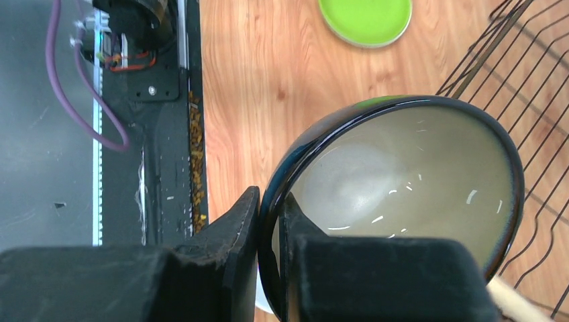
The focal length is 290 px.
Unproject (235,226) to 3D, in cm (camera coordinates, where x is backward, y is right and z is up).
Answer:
(-9.3, -1.5, -2.2)

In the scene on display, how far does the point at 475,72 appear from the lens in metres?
0.461

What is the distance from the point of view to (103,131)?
1.301 feet

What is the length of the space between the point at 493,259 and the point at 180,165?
0.364m

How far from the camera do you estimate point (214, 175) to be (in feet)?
1.336

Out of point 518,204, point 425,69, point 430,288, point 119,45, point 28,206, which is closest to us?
point 430,288

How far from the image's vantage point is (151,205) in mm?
392

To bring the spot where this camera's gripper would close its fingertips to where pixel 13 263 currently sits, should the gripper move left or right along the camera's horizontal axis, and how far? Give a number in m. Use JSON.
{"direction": "left", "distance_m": 0.025}

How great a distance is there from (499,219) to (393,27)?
400mm

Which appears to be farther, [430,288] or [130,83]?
[130,83]

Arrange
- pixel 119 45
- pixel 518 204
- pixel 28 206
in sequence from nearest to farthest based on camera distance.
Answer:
pixel 518 204, pixel 28 206, pixel 119 45

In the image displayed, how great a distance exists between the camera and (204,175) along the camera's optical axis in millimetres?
411

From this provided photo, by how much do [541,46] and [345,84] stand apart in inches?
14.03

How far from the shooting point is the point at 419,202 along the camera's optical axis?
15.7 centimetres

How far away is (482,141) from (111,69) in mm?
454

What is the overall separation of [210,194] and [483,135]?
34.0 cm

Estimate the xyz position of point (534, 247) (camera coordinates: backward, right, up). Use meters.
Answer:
(-0.438, 0.388, -0.136)

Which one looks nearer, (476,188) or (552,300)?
(476,188)

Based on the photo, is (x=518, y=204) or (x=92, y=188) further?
(x=92, y=188)

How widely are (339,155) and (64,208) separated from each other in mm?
402

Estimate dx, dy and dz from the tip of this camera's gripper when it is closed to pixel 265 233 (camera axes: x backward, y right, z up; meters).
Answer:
(0.038, 0.000, -0.011)

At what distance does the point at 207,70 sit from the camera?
16.82 inches

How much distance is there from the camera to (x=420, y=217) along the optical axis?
15.9 centimetres

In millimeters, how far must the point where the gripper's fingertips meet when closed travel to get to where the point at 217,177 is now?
272

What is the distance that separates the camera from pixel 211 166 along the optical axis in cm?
40.8

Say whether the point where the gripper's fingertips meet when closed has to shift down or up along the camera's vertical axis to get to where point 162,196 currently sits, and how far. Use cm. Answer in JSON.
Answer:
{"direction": "down", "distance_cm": 3.4}

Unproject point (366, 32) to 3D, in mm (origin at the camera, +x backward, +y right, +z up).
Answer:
(-451, 133, 200)
